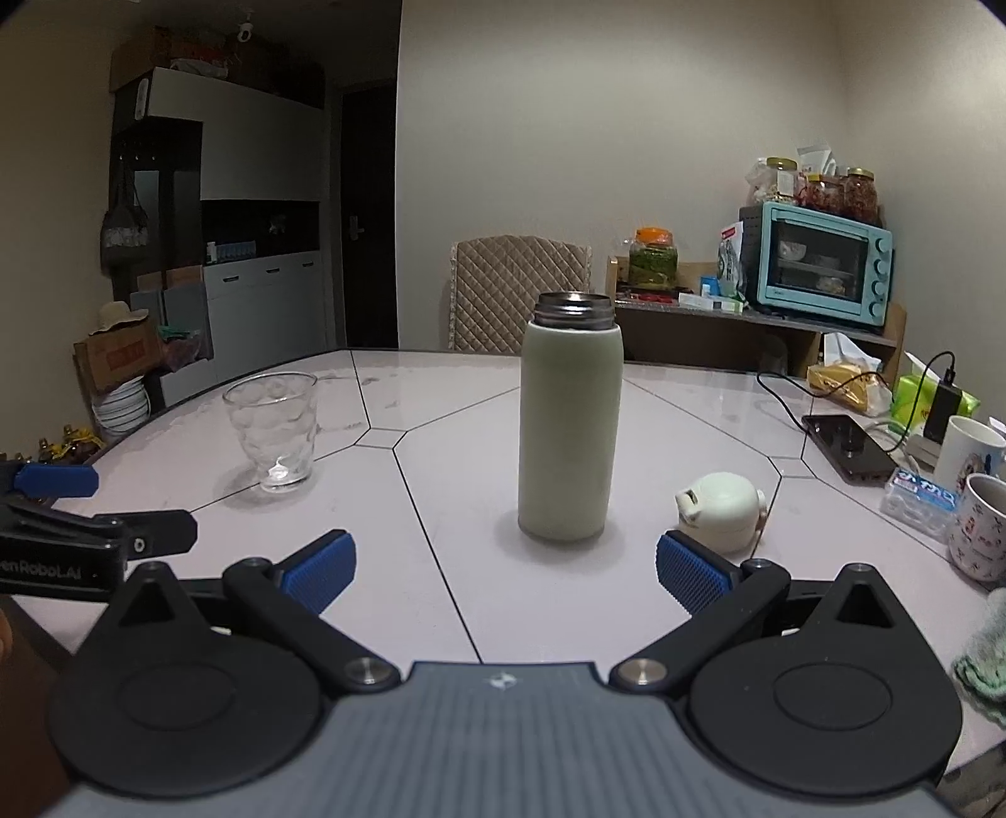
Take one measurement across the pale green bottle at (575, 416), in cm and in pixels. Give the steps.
Physical span ~ 6.3 cm
Opposite edges: (519, 413), (618, 420)
Span in pixels = sqrt((618 - 519)**2 + (420 - 413)**2) = 99 px
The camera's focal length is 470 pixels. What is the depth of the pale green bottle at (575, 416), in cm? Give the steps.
Depth = focal length * physical span / span in pixels = 470 * 6.3 / 99 = 29.9 cm
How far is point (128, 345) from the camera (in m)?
1.553
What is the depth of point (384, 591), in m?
0.269
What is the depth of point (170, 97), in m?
1.382
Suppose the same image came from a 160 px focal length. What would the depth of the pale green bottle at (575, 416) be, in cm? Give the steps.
Depth = focal length * physical span / span in pixels = 160 * 6.3 / 99 = 10.2 cm
